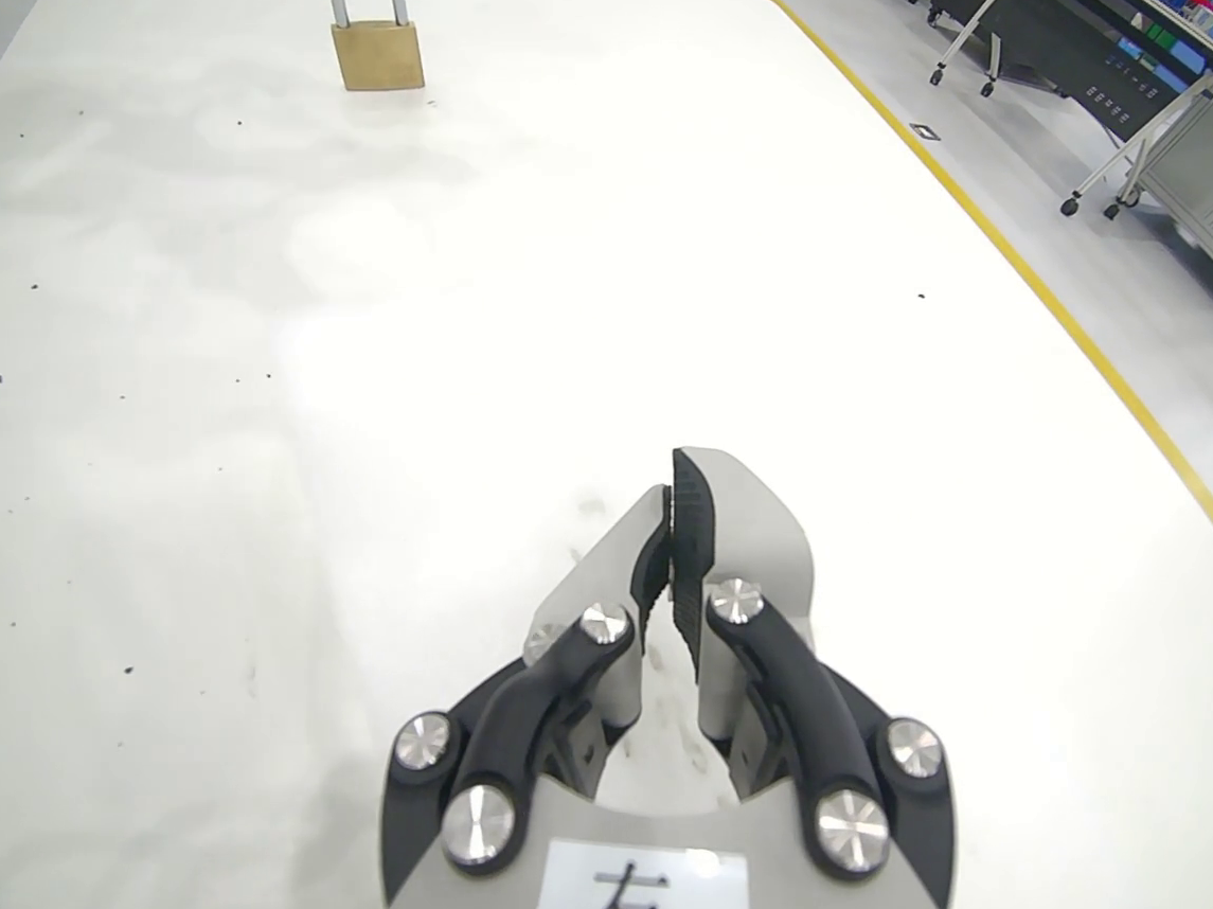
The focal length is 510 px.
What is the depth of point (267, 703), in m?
0.141
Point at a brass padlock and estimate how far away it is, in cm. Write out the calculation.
Location: (376, 54)
Edge pixels: (333, 31), (407, 18)
Apparent size = √((407 - 333)² + (31 - 18)²) = 75 px
Actual size ≈ 4.1 cm
Distance from the camera = focal length · actual size / apparent size = 510 · 4.1 / 75 = 27.9 cm
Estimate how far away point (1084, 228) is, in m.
1.936
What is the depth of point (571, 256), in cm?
24.8
